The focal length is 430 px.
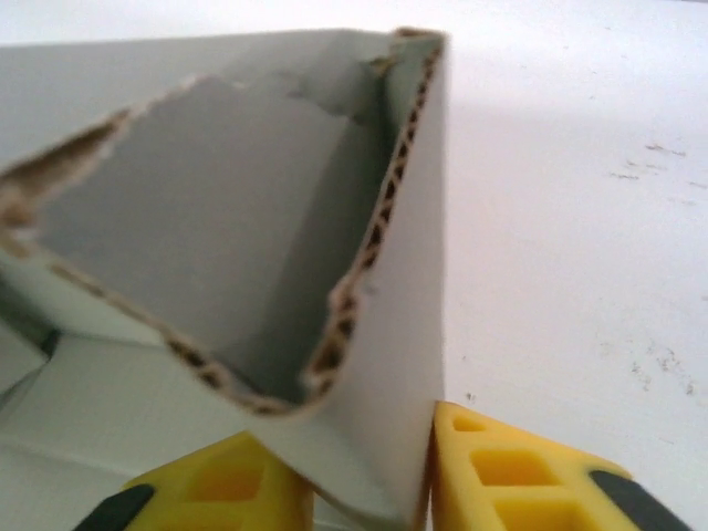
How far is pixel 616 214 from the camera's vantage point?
0.253m

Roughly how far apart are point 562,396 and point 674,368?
57 mm

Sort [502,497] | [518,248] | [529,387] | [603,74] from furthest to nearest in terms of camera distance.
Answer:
1. [603,74]
2. [518,248]
3. [529,387]
4. [502,497]

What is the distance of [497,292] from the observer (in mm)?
246

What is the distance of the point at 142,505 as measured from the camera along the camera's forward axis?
0.198ft

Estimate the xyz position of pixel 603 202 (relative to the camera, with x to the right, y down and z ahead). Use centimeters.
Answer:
(14.9, -3.7, 25.8)

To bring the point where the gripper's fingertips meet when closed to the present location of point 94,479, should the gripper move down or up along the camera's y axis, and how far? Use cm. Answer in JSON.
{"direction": "down", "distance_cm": 7.2}

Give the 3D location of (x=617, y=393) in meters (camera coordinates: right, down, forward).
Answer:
(0.131, 0.064, 0.214)

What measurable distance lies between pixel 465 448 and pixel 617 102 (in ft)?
0.983

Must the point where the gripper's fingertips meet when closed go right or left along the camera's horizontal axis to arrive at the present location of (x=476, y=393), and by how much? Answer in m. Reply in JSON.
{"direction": "right", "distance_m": 0.062}

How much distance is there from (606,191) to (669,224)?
0.038m

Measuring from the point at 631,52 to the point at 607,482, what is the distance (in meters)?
0.339

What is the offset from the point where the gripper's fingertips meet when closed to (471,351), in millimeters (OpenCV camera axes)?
(62, 11, 141)

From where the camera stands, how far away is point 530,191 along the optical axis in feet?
0.882

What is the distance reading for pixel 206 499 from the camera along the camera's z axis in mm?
69

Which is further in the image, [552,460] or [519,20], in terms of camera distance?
[519,20]

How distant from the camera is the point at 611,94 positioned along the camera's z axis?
289 mm

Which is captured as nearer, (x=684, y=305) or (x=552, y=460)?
(x=552, y=460)

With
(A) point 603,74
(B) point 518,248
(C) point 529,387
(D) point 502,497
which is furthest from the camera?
(A) point 603,74

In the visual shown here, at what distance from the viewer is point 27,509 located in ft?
0.715

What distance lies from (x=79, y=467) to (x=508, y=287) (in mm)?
246

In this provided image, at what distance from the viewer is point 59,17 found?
1.392ft

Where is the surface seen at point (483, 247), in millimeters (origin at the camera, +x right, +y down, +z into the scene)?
(76, -11, 259)

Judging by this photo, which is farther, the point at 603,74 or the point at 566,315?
the point at 603,74

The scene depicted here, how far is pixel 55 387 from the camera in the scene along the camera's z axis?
0.227 m

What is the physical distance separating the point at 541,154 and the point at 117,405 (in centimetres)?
28.8

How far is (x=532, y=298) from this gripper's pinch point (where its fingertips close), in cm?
17.8
